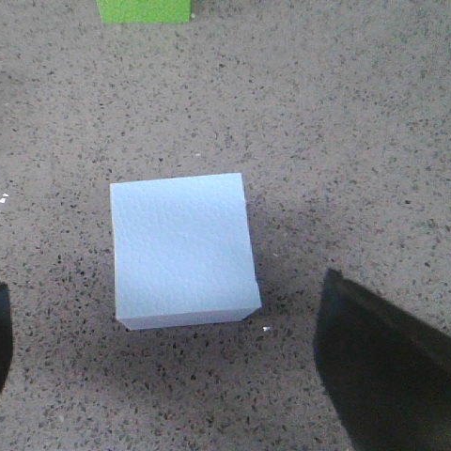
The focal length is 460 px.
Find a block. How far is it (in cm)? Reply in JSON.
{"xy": [184, 267], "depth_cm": 19.4}
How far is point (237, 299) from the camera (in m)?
0.188
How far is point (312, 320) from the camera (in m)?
0.243
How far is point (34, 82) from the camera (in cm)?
30.5
